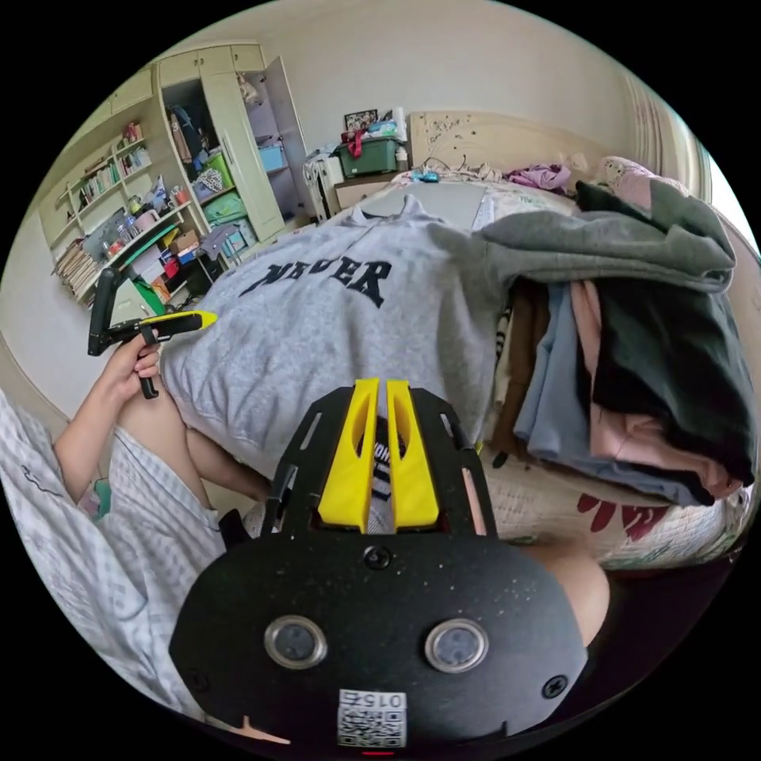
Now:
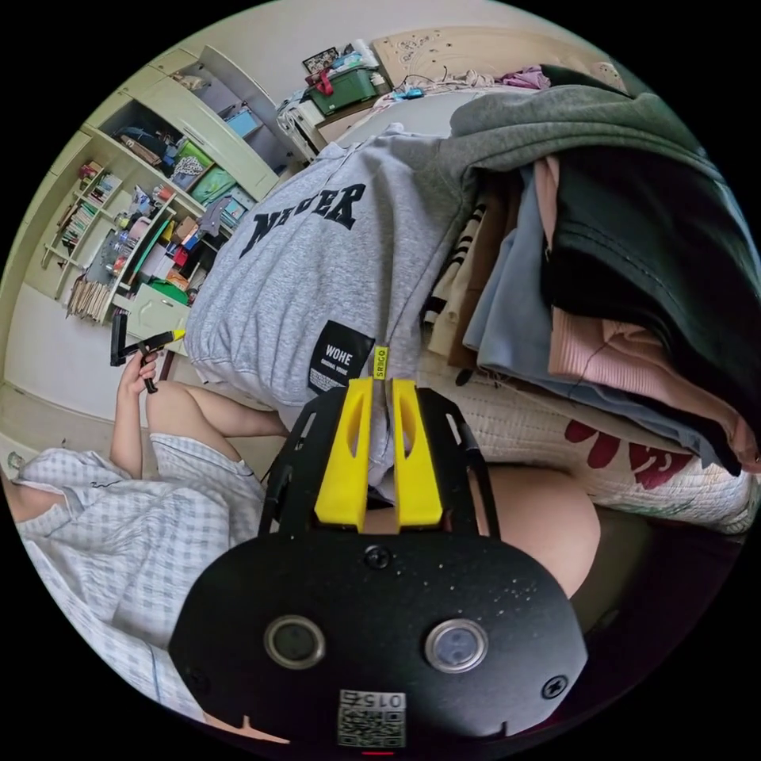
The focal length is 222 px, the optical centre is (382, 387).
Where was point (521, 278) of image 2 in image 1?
[563, 379]
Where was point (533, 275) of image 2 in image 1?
[572, 377]
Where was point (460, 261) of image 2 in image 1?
[499, 354]
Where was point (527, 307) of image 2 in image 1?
[569, 404]
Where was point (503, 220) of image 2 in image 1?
[532, 324]
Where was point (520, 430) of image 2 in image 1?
[543, 507]
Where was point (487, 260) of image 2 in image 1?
[525, 358]
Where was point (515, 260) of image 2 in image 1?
[556, 363]
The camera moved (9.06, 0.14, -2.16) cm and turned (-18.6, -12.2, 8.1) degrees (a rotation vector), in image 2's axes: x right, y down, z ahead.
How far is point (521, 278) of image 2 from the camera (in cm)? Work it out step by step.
In image 1: (563, 379)
Lens distortion: too large to triangulate
Estimated depth ≈ 13.8 cm
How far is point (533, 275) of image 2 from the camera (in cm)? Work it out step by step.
In image 1: (572, 377)
Lens distortion: too large to triangulate
Estimated depth ≈ 13.1 cm
